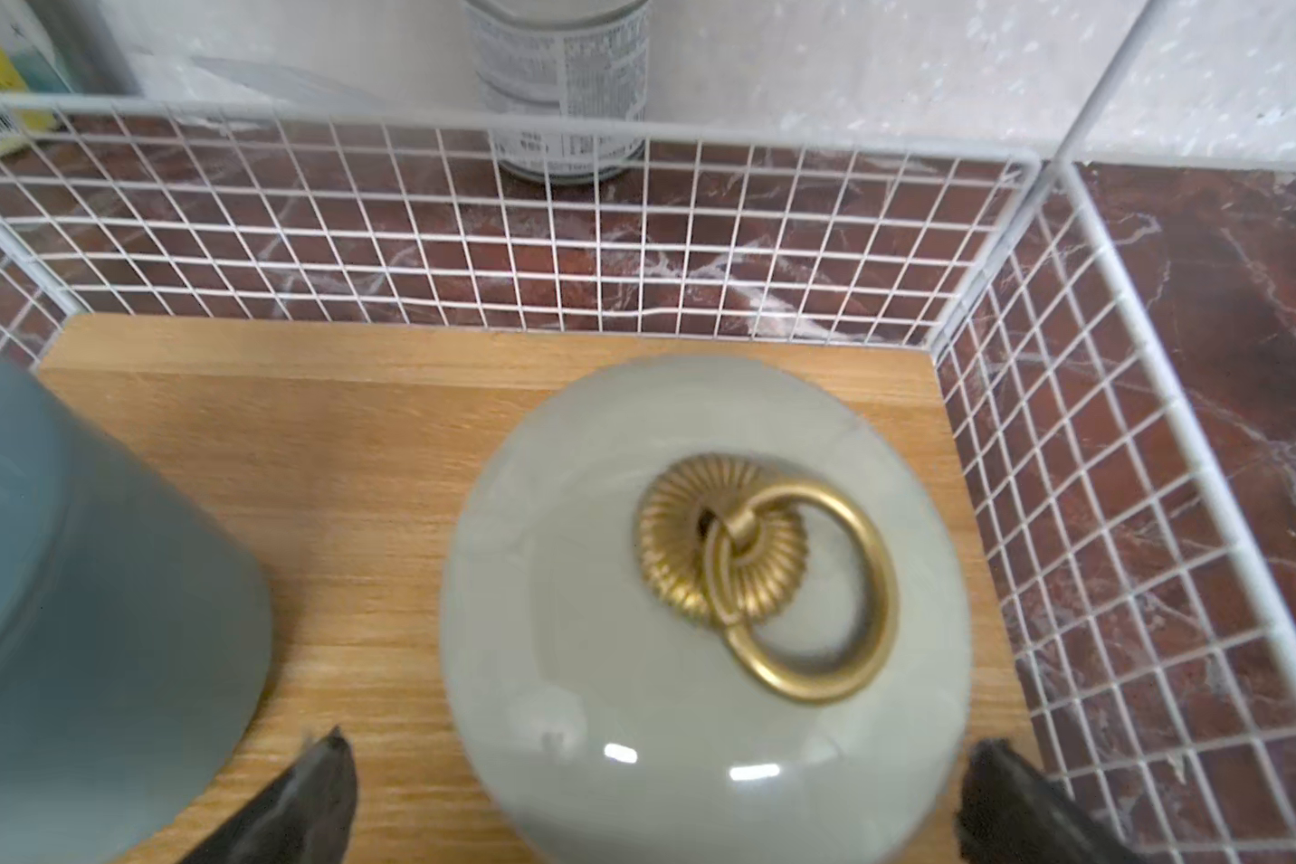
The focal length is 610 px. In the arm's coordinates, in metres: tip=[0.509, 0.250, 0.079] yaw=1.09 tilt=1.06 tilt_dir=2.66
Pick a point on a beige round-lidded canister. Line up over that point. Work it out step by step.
Beige round-lidded canister: at (700, 648)
Going straight down, the gripper lands at: (659, 764)
Error right in the image ≈ 0.005 m
Error up in the image ≈ 0.008 m
Image right, in the arm's axes = (cos(yaw), sin(yaw)) = (cos(1.09), sin(1.09)) = (0.462, 0.887)
Image up, in the arm's axes = (-sin(yaw), cos(yaw)) = (-0.887, 0.462)
Move = error right * image right + error up * image up = 0.005 * (0.462, 0.887) + 0.008 * (-0.887, 0.462) = (-0.005, 0.008) m
New position = tip + move = (0.509, 0.250) + (-0.005, 0.008) = (0.504, 0.258) m
Distance to move = sqrt((-0.005)^2 + 0.008^2) = 0.009 m
Lined up before moving (within 0.02 m)? 0.009 < 0.02, so yes
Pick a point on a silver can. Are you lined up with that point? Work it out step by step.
Silver can: at (555, 46)
Going straight down, the gripper lands at: (659, 764)
Error right in the image ≈ -0.039 m
Error up in the image ≈ 0.214 m
Image right, in the arm's axes = (cos(yaw), sin(yaw)) = (cos(1.09), sin(1.09)) = (0.462, 0.887)
Image up, in the arm's axes = (-sin(yaw), cos(yaw)) = (-0.887, 0.462)
Move = error right * image right + error up * image up = -0.039 * (0.462, 0.887) + 0.214 * (-0.887, 0.462) = (-0.208, 0.064) m
New position = tip + move = (0.509, 0.250) + (-0.208, 0.064) = (0.301, 0.314) m
Distance to move = sqrt((-0.208)^2 + 0.064^2) = 0.218 m
Lined up (within 0.02 m)? 0.218 >= 0.02, so no
